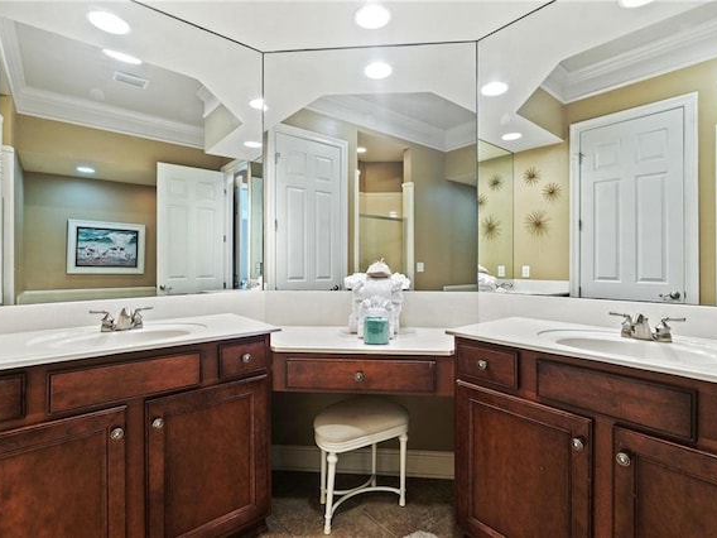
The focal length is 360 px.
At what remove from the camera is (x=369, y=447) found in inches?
84.0

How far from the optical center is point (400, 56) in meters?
2.02

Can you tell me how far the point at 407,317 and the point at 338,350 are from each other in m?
0.62

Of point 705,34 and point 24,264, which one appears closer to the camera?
point 705,34

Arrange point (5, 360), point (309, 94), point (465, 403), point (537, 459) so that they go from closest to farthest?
1. point (5, 360)
2. point (537, 459)
3. point (465, 403)
4. point (309, 94)

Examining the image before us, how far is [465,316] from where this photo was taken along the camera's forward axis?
2003 millimetres

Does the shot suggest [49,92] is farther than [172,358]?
Yes

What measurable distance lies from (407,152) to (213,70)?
45.7 inches

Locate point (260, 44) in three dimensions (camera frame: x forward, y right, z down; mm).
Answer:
(2038, -547, -1259)

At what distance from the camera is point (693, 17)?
1.34m

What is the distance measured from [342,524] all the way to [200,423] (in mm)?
853

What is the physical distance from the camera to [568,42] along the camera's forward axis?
65.6 inches

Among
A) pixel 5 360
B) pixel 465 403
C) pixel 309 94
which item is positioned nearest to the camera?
pixel 5 360

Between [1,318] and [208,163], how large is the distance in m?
1.12

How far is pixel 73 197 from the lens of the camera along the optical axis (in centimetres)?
166

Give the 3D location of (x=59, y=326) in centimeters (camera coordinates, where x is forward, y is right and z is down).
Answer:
(160, -130, 25)

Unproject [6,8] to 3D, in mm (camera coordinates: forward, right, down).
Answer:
(1537, -1461, -1085)

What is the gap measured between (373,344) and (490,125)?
1343mm

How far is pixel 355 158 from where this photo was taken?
2114 mm

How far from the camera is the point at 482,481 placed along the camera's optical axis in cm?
142

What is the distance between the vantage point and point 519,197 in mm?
1867

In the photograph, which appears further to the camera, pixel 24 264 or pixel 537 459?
pixel 24 264

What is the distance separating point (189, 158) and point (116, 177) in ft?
1.17
